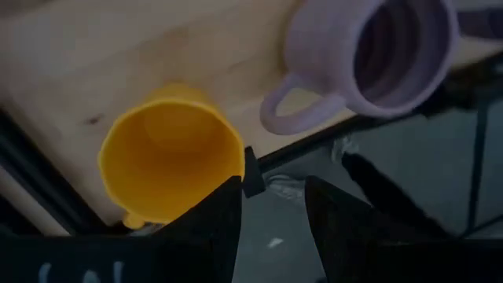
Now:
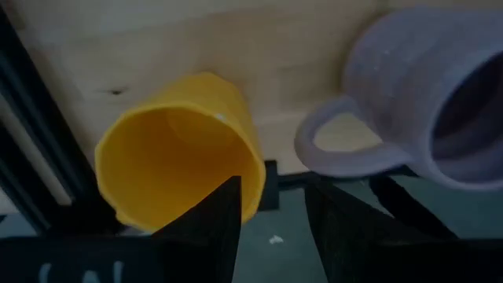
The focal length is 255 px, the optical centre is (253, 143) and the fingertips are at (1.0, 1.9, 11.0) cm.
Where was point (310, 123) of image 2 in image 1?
[269, 101]
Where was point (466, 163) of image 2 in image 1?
[394, 95]
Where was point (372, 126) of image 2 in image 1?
[315, 90]
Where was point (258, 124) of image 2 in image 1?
[227, 115]
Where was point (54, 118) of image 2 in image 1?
[38, 160]
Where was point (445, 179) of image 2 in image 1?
[380, 110]
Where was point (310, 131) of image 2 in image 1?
[271, 108]
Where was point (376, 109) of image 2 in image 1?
[313, 74]
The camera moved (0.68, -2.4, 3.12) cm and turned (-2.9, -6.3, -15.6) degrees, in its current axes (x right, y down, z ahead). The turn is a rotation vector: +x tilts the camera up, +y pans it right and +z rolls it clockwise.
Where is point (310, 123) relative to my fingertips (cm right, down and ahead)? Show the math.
In image 1: (269, 101)
Lens distortion: small
With the camera's turn undone = (269, 101) rotated by (2.9, 6.3, 15.6) degrees = (310, 97)
Shift in y = 97 − 123 = -26 px
Pixels from centre = 97 − 143 = -46 px
Depth = (focal length × move down − pixels from centre × move ahead) / shift = (255 × (-2.4) − (-46) × 3.12) / (-26) = (-612 − (-143.52)) / (-26) = -468.48 / (-26) = 18.0 cm
Right of the camera = (x − centre x) × depth / focal length = (310 − 253) × 18.0 / 255 = 4.0 cm
Down from the camera = (y − centre y) × depth / focal length = (123 − 143) × 18.0 / 255 = -1.4 cm
From the fingertips = (right, down, depth) − fingertips = (4.0, -1.4, 18.0) − (1.0, 1.9, 11.0) = (3.0, -3.3, 7.0) cm
If I closed now, would that point be between the fingertips? no
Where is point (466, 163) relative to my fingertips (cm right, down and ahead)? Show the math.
In image 1: (394, 95)
Lens distortion: small
With the camera's turn undone = (394, 95) rotated by (2.9, 6.3, 15.6) degrees = (445, 125)
Shift in y = 125 − 163 = -38 px
Pixels from centre = 125 − 143 = -18 px
Depth = (focal length × move down − pixels from centre × move ahead) / shift = (255 × (-2.4) − (-18) × 3.12) / (-38) = (-612 − (-56.16)) / (-38) = -555.84 / (-38) = 14.6 cm
Right of the camera ≈ 12.4 cm
Down from the camera ≈ 1.2 cm
From the fingertips = (right, down, depth) − fingertips = (12.4, 1.2, 14.6) − (1.0, 1.9, 11.0) = (11.4, -0.7, 3.6) cm
If I closed now, would that point be between the fingertips? no
